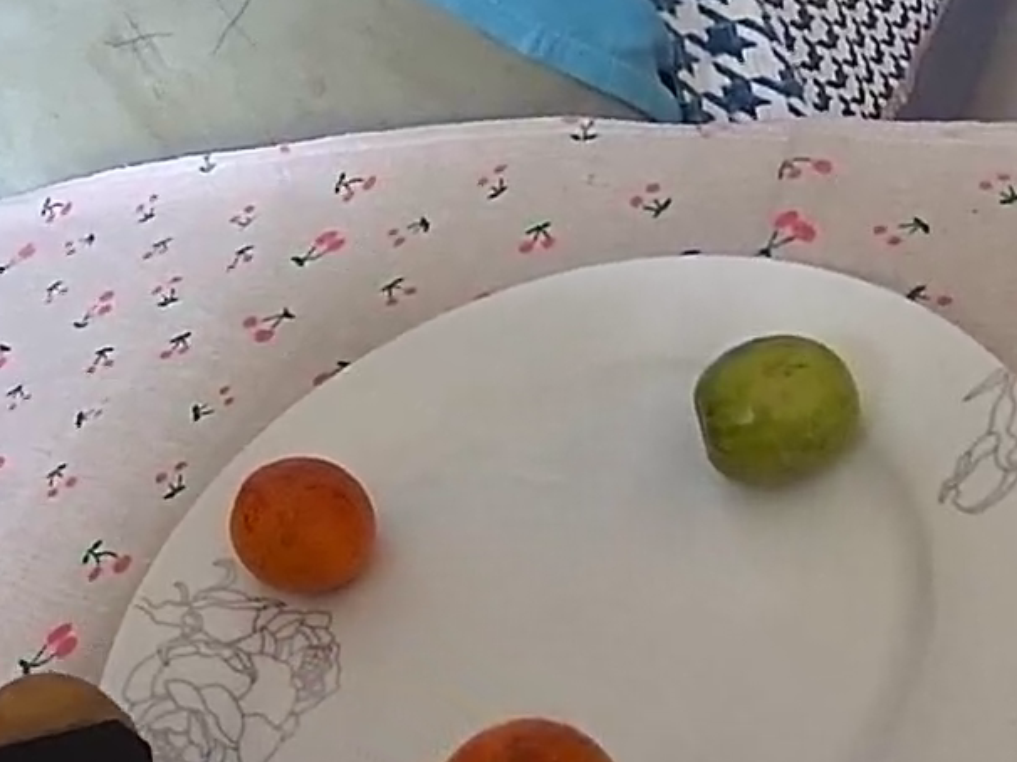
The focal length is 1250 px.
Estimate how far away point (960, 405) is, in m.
0.240
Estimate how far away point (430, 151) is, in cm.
39.2
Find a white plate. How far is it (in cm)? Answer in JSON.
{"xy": [858, 657], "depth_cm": 22.0}
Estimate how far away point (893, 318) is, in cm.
26.2
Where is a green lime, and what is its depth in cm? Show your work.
Location: (774, 407)
Edges: (701, 434), (854, 383)
Size in pixels = √((854 - 701)² + (434 - 383)²) = 161 px
Physical size ≈ 3.2 cm
Distance from the camera = focal length · physical size / size in pixels = 1250 · 3.2 / 161 = 24.8 cm
